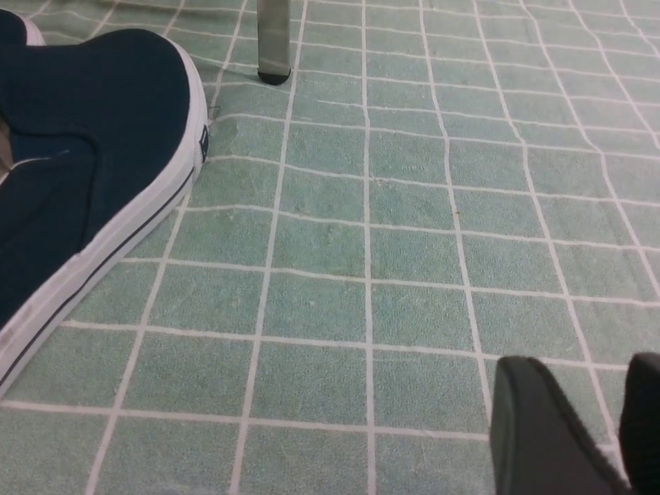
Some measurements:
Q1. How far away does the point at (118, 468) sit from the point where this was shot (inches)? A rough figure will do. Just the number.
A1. 9

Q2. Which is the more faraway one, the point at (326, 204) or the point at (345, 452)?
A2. point at (326, 204)

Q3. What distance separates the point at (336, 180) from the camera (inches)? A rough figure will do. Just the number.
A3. 14

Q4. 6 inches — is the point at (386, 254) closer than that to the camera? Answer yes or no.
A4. No.

